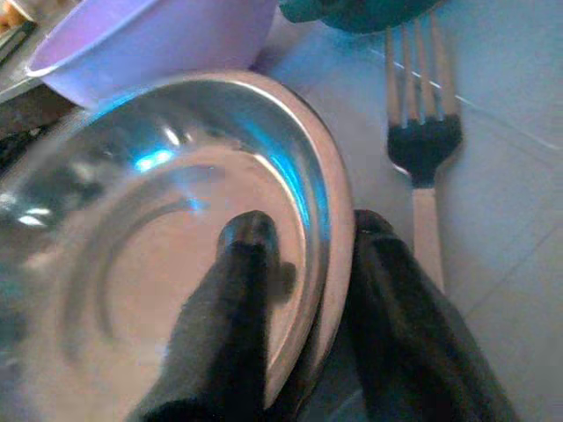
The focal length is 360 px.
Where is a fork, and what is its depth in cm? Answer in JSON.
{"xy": [425, 138], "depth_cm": 12.2}
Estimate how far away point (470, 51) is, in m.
0.134
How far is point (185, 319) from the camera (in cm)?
6.3
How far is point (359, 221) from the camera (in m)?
0.086
